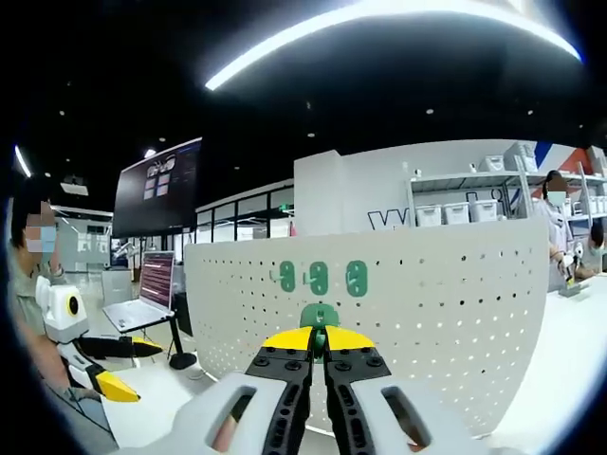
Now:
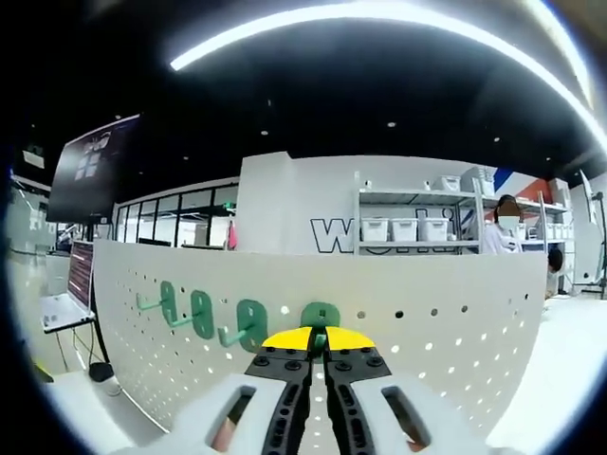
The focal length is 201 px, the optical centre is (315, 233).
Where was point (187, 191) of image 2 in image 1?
[242, 197]
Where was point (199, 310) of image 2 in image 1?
[316, 274]
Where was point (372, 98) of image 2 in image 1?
[406, 88]
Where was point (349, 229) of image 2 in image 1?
[405, 219]
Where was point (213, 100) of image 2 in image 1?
[255, 112]
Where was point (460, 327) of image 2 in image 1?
[479, 268]
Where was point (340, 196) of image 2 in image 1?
[393, 187]
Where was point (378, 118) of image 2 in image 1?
[416, 108]
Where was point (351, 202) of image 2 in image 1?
[404, 192]
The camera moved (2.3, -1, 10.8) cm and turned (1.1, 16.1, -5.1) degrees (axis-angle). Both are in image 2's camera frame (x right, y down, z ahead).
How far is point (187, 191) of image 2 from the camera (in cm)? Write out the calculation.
Same point in image 1: (242, 197)
Lens distortion: too large to triangulate
Estimated depth ≈ 368.0 cm
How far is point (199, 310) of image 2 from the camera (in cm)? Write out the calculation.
Same point in image 1: (316, 274)
Lens distortion: too large to triangulate
Estimated depth ≈ 14.3 cm
